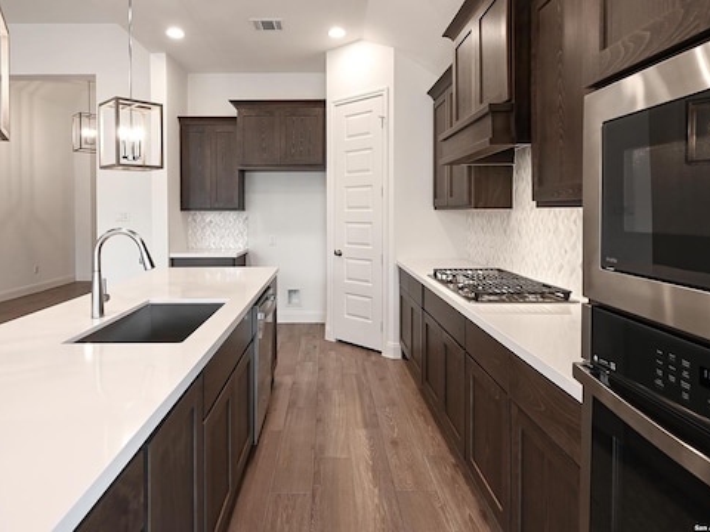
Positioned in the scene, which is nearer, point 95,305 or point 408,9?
point 95,305

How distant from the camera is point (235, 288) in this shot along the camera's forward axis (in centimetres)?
290

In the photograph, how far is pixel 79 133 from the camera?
537 centimetres

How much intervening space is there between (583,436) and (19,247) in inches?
353

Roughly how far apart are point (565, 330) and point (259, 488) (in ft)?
5.37

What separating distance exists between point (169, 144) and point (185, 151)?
0.32m

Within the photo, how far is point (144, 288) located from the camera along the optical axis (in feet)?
9.32

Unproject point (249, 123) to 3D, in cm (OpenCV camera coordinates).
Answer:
(-122, -164, 600)

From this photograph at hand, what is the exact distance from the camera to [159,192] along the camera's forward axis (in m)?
5.83

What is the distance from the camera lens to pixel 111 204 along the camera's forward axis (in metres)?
6.08

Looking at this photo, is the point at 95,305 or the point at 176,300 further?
the point at 176,300

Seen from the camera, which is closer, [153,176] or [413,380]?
[413,380]

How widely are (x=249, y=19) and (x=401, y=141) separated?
1851 mm

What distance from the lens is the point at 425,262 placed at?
15.6 feet

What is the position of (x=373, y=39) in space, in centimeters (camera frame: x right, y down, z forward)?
(17, -220, 512)

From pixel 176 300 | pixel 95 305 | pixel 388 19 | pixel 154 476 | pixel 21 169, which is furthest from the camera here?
pixel 21 169

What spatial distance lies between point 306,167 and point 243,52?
145 cm

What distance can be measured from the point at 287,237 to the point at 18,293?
183 inches

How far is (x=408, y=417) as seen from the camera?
357 centimetres

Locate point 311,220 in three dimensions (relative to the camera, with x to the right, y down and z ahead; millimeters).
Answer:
(-563, -574, 6679)

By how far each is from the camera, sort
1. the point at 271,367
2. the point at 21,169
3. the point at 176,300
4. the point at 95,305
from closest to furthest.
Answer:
the point at 95,305
the point at 176,300
the point at 271,367
the point at 21,169

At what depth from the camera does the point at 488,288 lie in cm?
267

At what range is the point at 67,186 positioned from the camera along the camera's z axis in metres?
9.26
